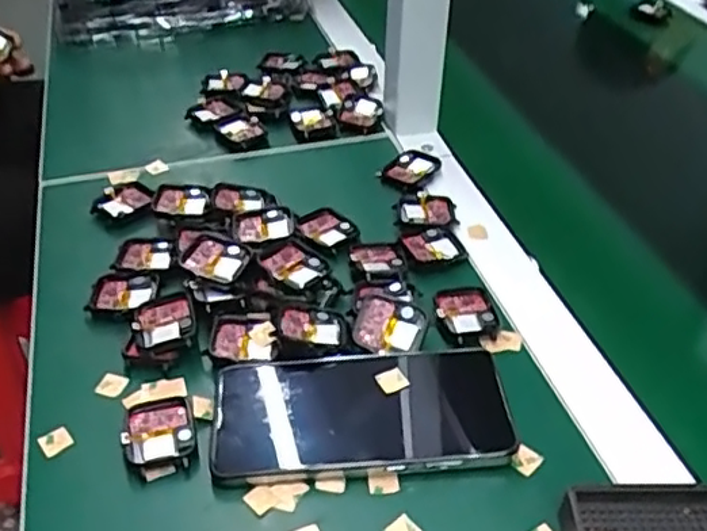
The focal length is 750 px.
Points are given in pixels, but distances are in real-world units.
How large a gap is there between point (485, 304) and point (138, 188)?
0.948 ft

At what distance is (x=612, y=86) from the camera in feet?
5.51

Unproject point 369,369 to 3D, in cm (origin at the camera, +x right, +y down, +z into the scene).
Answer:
(0.9, 6.1, 44.8)

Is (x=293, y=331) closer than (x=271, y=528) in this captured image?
No

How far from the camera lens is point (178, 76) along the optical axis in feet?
2.42

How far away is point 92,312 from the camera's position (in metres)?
0.49

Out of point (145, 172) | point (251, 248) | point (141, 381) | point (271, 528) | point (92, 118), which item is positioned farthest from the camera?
point (92, 118)

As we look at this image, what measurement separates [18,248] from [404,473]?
70.8 centimetres

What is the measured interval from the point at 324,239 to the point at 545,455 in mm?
229

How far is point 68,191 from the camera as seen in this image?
610 millimetres

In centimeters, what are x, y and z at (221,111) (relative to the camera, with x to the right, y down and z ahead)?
(-12.0, -14.0, 68.9)

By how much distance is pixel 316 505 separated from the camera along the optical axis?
38.9cm

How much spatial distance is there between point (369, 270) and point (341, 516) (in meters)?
0.18

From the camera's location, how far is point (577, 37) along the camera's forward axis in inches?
61.75

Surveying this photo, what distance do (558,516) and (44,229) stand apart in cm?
40.5

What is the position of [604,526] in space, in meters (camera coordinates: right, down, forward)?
(0.120, 0.125, 0.361)

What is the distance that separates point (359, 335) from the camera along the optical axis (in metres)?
0.47

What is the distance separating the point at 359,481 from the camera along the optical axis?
396mm

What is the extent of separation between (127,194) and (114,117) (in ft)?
0.97

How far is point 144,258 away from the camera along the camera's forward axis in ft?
1.74

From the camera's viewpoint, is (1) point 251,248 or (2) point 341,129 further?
(2) point 341,129

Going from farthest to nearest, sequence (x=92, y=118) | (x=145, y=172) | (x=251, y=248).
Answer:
(x=92, y=118) → (x=145, y=172) → (x=251, y=248)

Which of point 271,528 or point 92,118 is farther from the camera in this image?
point 92,118
